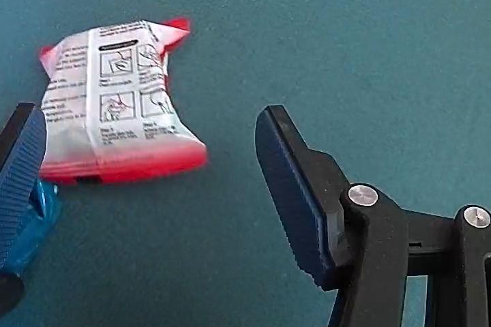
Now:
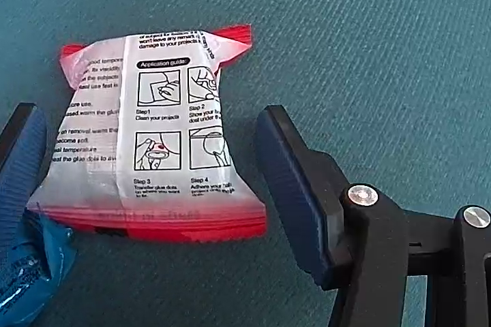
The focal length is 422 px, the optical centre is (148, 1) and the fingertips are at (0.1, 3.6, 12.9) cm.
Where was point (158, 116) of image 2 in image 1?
[116, 82]
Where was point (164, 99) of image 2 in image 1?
[120, 70]
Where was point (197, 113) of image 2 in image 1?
[144, 77]
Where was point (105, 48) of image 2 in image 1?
[74, 40]
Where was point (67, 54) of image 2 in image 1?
[45, 52]
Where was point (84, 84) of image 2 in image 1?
[59, 67]
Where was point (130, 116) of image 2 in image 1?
[95, 84]
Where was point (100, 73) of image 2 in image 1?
[71, 58]
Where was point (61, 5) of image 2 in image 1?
[39, 16]
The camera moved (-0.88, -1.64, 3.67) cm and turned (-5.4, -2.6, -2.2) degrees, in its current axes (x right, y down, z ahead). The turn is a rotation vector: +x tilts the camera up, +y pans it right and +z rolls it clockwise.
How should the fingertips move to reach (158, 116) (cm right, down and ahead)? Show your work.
Same point in image 1: (116, 82)
Lens distortion: small
Corrected for the turn = (116, 82) rotated by (5.4, 2.6, 2.2) degrees = (133, 40)
Shift in y = 40 − 116 = -76 px
Pixels from centre = 40 − 1 = 39 px
Depth = (focal length × move down − pixels from centre × move ahead) / shift = (422 × (-1.64) − 39 × 3.67) / (-76) = (-692.08 − 143.13) / (-76) = -835.21 / (-76) = 11.0 cm
Right of the camera = (x − centre x) × depth / focal length = (158 − 148) × 11.0 / 422 = 0.3 cm
Down from the camera = (y − centre y) × depth / focal length = (116 − 1) × 11.0 / 422 = 3.0 cm
Offset = (right, down, depth) − fingertips = (0.3, 3.0, 11.0) − (0.1, 3.6, 12.9) = (0.2, -0.6, -1.9) cm
Between the fingers? maybe
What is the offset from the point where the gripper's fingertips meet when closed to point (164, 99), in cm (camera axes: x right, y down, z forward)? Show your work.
Same point in image 1: (120, 70)
Lens distortion: small
Corrected for the turn = (120, 70) rotated by (5.4, 2.6, 2.2) degrees = (138, 29)
Shift in y = 29 − 99 = -70 px
Pixels from centre = 29 − 1 = 28 px
Depth = (focal length × move down − pixels from centre × move ahead) / shift = (422 × (-1.64) − 28 × 3.67) / (-70) = (-692.08 − 102.76) / (-70) = -794.84 / (-70) = 11.4 cm
Right of the camera = (x − centre x) × depth / focal length = (164 − 148) × 11.4 / 422 = 0.4 cm
Down from the camera = (y − centre y) × depth / focal length = (99 − 1) × 11.4 / 422 = 2.6 cm
Offset = (right, down, depth) − fingertips = (0.4, 2.6, 11.4) − (0.1, 3.6, 12.9) = (0.3, -1.0, -1.5) cm
Between the fingers? maybe
